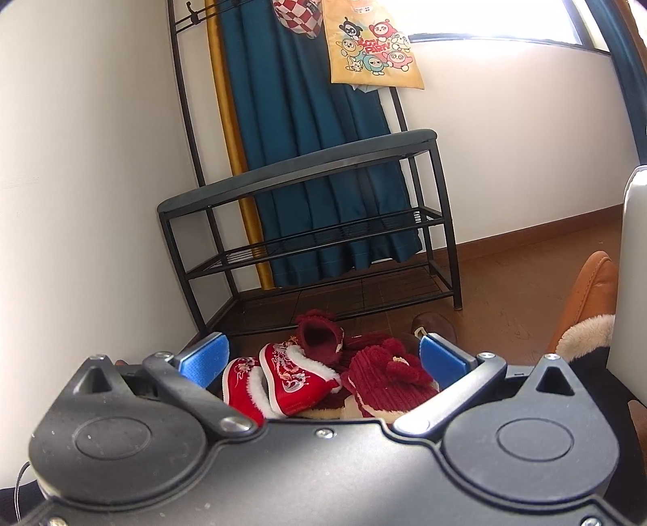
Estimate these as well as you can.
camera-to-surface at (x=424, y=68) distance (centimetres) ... 93.5
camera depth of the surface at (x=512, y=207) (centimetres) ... 106.7
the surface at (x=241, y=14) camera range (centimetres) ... 85.6
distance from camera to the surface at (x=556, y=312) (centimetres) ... 59.8
